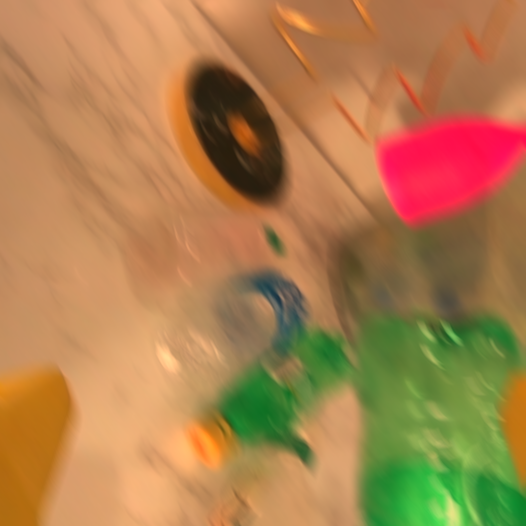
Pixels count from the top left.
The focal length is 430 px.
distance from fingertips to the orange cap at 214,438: 219 mm.
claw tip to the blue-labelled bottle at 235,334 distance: 195 mm.
